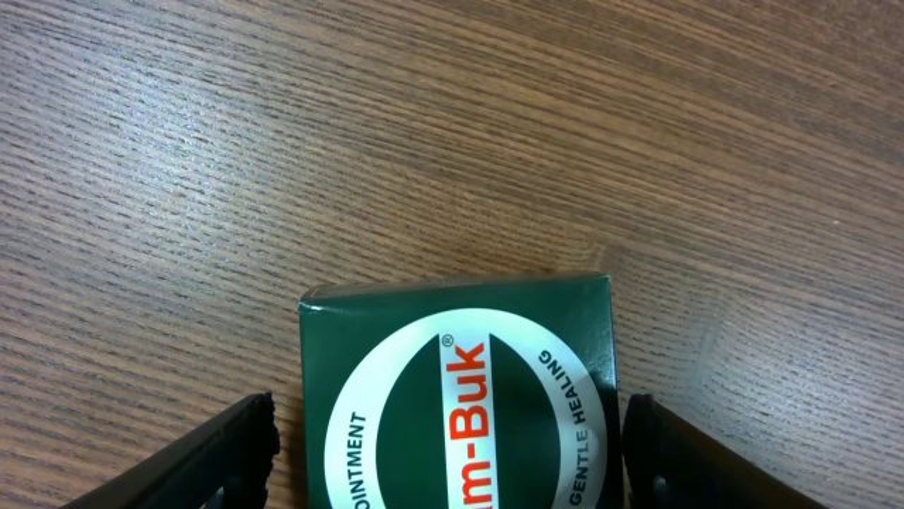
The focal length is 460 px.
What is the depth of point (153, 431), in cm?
10.4
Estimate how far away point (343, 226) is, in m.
0.112
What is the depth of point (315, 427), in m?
0.085
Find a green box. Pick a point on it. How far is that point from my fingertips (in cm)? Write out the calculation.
Where the fingertips would meet: pixel (448, 418), depth ≈ 9.5 cm
Green box: pixel (462, 388), depth ≈ 8.8 cm
Forward = object depth − fingertip depth = 8.8 − 9.5 = -0.7 cm
Right of the fingertips ≈ 0.3 cm
Down from the fingertips ≈ -0.8 cm
Straight-line distance = √(forward² + right² + down²) = √((-0.7)² + 0.3² + (-0.8)²) = 1.1 cm
